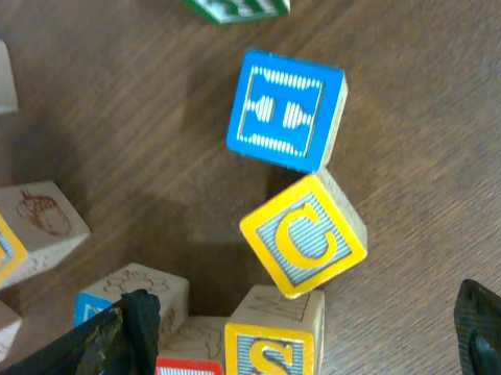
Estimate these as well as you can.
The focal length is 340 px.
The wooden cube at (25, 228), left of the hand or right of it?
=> left
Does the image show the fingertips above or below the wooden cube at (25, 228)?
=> below
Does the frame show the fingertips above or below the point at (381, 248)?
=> below
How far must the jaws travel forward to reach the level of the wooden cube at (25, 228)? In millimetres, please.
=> 43 millimetres
